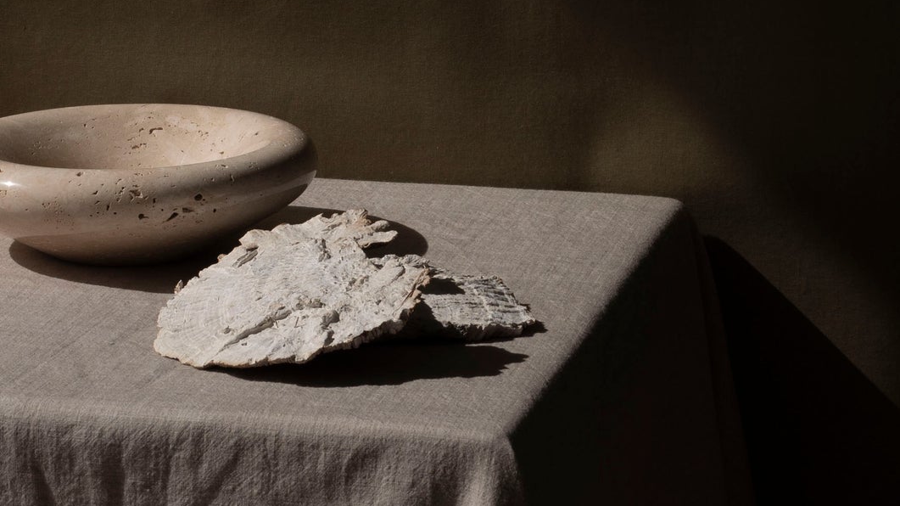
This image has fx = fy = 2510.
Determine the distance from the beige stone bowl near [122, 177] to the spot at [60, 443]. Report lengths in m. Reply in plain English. The direct distance between the beige stone bowl near [122, 177] and the spot at [60, 443] works out to 0.25 m.
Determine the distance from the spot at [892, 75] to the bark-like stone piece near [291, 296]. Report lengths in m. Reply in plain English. The direct distance between the spot at [892, 75] and the bark-like stone piece near [291, 296] works out to 0.59 m.
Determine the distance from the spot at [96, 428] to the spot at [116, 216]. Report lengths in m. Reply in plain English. The direct distance between the spot at [96, 428] and the spot at [116, 216] works out to 0.23 m.
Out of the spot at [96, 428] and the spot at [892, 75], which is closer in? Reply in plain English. Of the spot at [892, 75] and the spot at [96, 428], the one nearer the lens is the spot at [96, 428].
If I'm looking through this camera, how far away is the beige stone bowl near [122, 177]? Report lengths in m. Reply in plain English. The beige stone bowl near [122, 177] has a depth from the camera of 1.65 m.
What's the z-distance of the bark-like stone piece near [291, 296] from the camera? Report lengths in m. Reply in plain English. The bark-like stone piece near [291, 296] lies at roughly 1.53 m from the camera.
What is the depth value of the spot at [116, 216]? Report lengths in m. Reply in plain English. From where the picture was taken, the spot at [116, 216] is about 1.65 m away.
